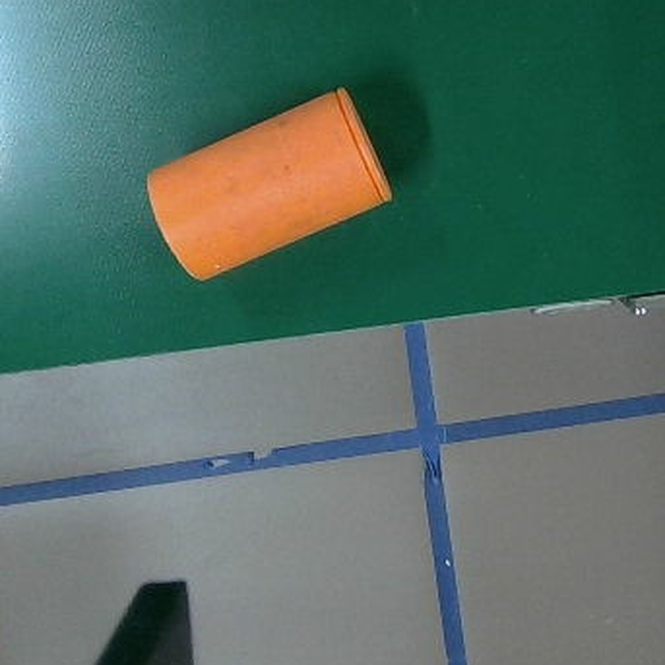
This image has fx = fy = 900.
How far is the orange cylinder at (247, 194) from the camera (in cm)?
33.3
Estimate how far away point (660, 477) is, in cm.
45.5
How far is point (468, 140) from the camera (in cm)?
35.8
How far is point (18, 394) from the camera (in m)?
0.446
